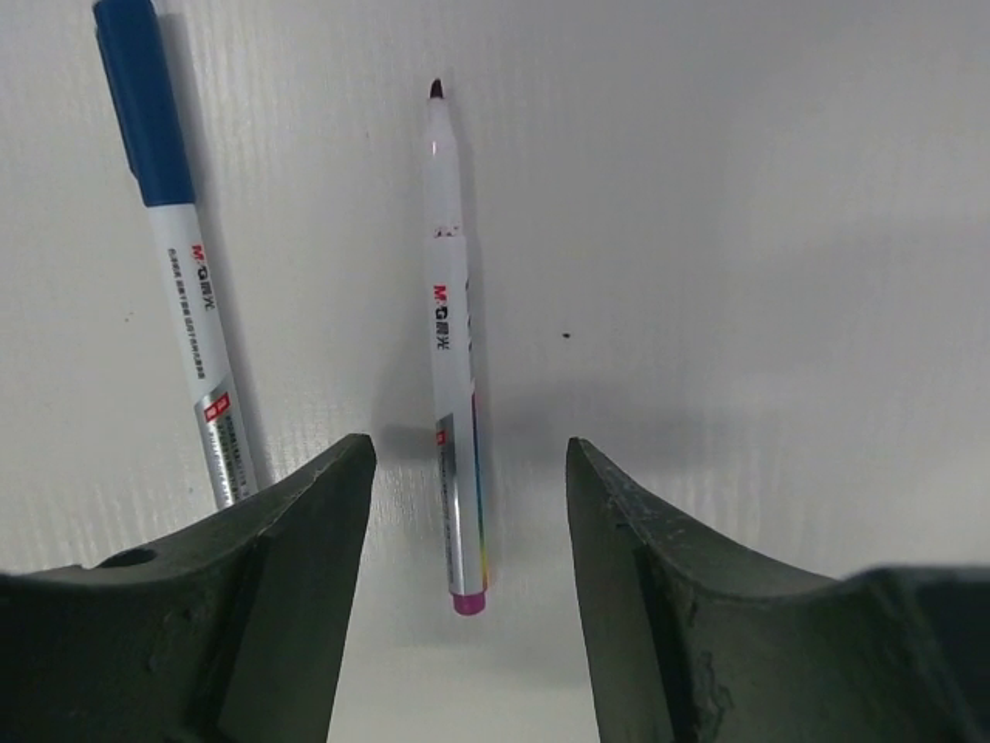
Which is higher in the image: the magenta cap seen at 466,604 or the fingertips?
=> the fingertips
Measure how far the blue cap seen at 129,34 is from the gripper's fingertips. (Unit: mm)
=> 121 millimetres
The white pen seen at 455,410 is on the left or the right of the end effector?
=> left
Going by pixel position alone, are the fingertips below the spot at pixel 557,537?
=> no
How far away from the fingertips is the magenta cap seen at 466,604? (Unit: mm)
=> 46 millimetres
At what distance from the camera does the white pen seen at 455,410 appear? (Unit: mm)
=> 150 millimetres
